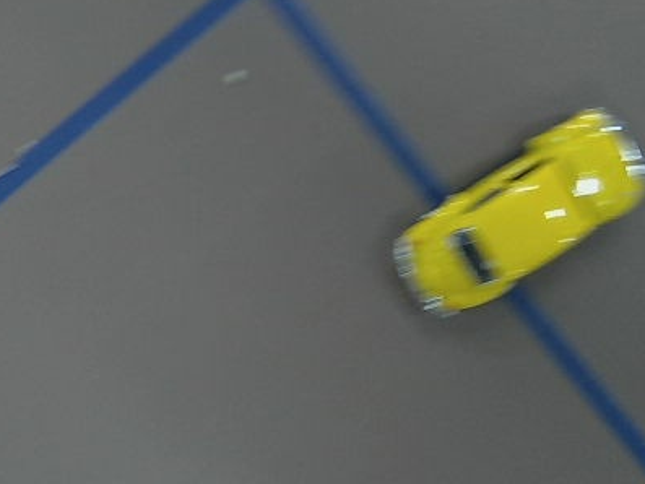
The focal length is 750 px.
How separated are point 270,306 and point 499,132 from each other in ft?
0.428

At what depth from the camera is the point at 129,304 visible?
1.071ft

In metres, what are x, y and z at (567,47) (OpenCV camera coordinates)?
(0.111, -0.089, 0.352)

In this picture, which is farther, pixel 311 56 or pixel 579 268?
pixel 579 268

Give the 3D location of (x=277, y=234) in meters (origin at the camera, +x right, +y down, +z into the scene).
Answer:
(-0.020, -0.003, 0.335)

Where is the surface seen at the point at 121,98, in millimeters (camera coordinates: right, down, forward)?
(-87, -62, 321)

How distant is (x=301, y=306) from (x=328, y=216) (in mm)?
42

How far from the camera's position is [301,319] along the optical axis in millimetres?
339

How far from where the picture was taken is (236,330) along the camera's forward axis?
335mm

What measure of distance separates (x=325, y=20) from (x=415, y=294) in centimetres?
12.9

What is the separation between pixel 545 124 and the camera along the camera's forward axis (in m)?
0.353

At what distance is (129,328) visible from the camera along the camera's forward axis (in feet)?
1.072

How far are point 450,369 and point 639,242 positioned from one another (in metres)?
0.106

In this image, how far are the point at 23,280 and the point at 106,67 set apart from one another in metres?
0.099

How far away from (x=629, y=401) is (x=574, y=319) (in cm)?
4.8

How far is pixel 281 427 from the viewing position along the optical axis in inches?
13.40

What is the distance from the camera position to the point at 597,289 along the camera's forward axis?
14.20 inches

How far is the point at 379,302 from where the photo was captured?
345mm

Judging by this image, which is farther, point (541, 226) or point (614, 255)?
point (614, 255)

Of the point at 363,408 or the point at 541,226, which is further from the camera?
the point at 363,408

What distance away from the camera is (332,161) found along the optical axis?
0.338m
